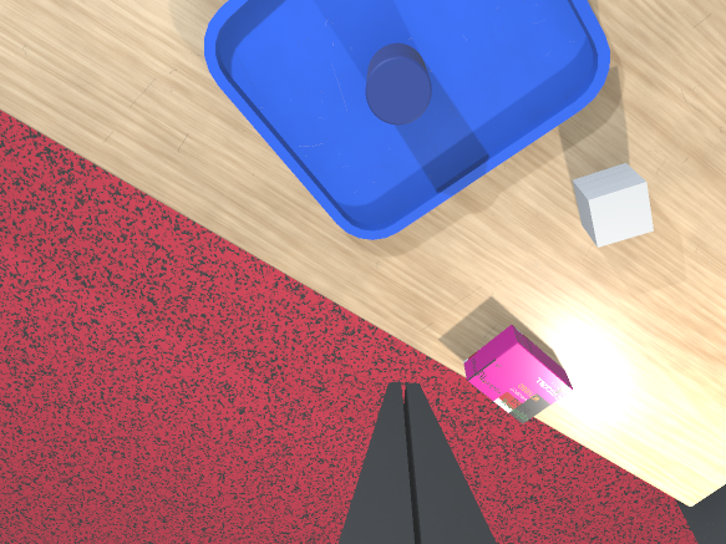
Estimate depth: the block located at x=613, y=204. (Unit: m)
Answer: ~0.40m
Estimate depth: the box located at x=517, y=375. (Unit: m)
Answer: ~0.49m
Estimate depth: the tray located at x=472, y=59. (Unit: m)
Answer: ~0.39m
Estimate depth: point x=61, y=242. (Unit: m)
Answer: ~1.38m
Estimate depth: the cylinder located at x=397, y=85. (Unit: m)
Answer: ~0.35m
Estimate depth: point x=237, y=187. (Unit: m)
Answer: ~0.44m
